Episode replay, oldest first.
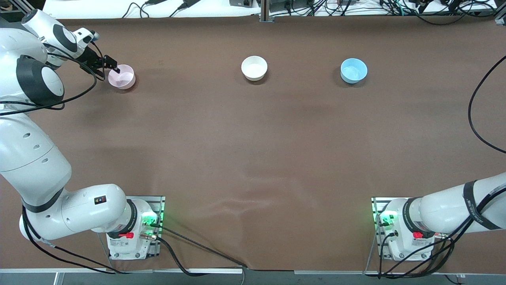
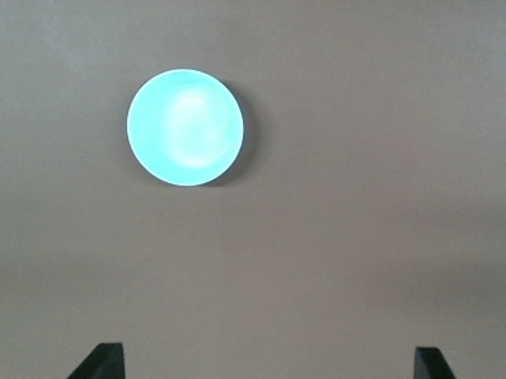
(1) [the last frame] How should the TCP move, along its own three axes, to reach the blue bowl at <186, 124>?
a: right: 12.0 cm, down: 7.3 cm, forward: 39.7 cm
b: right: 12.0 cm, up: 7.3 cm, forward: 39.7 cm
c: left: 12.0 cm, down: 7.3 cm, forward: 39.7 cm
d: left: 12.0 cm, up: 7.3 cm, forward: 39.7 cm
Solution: d
